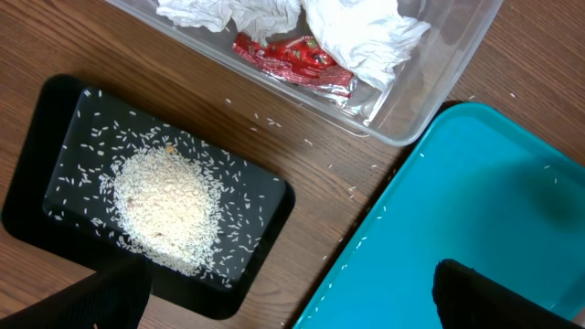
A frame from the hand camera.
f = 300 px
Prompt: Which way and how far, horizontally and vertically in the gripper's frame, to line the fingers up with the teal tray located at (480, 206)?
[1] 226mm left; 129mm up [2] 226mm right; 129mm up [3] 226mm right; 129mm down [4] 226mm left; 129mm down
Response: [3]

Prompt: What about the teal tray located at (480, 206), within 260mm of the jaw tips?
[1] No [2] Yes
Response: [1]

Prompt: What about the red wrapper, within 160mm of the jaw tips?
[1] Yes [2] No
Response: [2]

